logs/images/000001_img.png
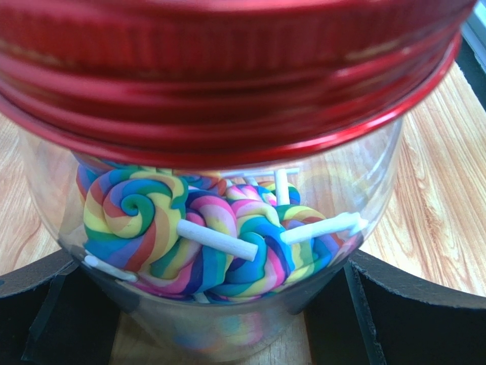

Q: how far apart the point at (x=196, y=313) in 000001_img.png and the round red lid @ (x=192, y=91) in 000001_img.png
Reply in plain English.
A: Taking depth into account, the point at (x=196, y=313) in 000001_img.png and the round red lid @ (x=192, y=91) in 000001_img.png are 52 millimeters apart.
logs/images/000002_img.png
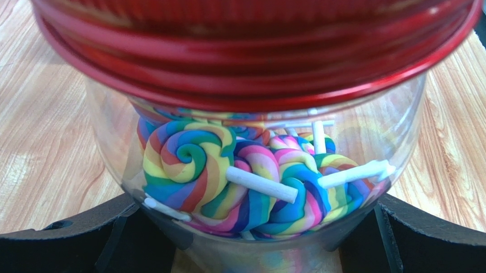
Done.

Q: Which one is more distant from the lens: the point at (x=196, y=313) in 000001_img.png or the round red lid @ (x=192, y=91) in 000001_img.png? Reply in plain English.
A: From the camera's viewpoint, the farther of the point at (x=196, y=313) in 000001_img.png and the round red lid @ (x=192, y=91) in 000001_img.png is the point at (x=196, y=313) in 000001_img.png.
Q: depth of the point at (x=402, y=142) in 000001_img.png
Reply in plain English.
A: From the lens, the point at (x=402, y=142) in 000001_img.png is about 193 millimeters away.
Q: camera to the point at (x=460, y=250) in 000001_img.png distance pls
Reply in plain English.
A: The range from the camera to the point at (x=460, y=250) in 000001_img.png is 158 millimeters.
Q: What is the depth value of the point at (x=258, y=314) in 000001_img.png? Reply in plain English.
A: The distance from the camera to the point at (x=258, y=314) in 000001_img.png is 83 millimeters.
